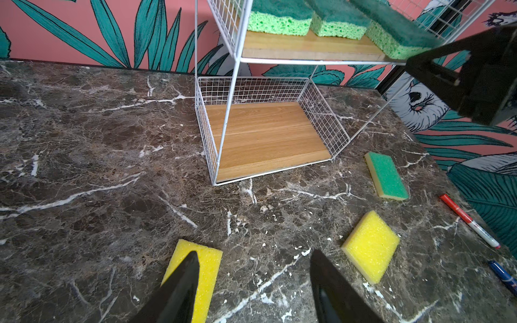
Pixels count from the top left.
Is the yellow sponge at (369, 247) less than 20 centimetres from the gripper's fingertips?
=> no
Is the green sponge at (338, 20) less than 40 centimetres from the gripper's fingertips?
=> yes
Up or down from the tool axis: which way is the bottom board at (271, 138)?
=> down
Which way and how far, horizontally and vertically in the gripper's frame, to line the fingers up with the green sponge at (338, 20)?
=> right 9.8 centimetres and up 12.3 centimetres
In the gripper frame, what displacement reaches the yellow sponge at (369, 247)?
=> right 22.1 centimetres, down 20.9 centimetres and forward 16.9 centimetres
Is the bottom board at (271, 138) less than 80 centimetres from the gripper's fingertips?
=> yes
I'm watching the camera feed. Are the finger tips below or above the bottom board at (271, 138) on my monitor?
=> below
